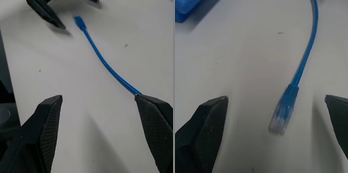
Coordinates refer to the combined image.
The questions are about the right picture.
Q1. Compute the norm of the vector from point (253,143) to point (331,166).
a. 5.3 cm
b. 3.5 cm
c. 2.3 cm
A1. a. 5.3 cm

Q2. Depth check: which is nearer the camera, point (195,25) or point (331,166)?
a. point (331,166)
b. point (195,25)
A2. a. point (331,166)

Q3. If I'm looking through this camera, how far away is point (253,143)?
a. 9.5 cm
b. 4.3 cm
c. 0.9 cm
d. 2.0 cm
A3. a. 9.5 cm

